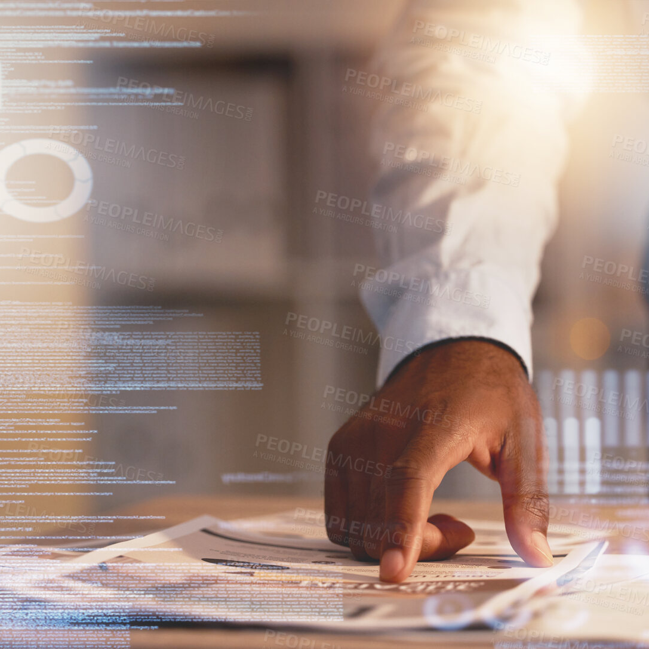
Prompt: How far do you reckon the spot at pixel 40,19 is from the rolled up shirt cuff at pixel 449,313?
[a] 45.7 cm
[b] 72.0 cm
[c] 113.5 cm
[d] 29.0 cm
Response: [d] 29.0 cm

Prompt: how far is it the spot at pixel 86,294 to the spot at pixel 565,29
[a] 315.9 cm
[b] 32.0 cm
[c] 68.7 cm
[d] 147.3 cm
Response: [b] 32.0 cm

Prompt: Is the gap between the camera and the rolled up shirt cuff at pixel 449,313 smaller than 30 cm?
[a] No
[b] Yes
Response: [a] No

Prompt: What's the depth to the spot at pixel 40,19?
[a] 41.6 cm
[b] 68.2 cm
[c] 111.7 cm
Response: [a] 41.6 cm

Prompt: For this image, determine the depth of the spot at pixel 100,310.
[a] 22.6 cm
[b] 41.3 cm
[c] 75.7 cm
Response: [b] 41.3 cm

Prompt: What's the range from the camera to the spot at pixel 86,294?
[a] 41.3 cm
[b] 21.0 cm
Response: [a] 41.3 cm

Prompt: How far is the spot at pixel 565,29 from where the picture was taken?
[a] 42.9 cm
[b] 22.2 cm
Response: [a] 42.9 cm

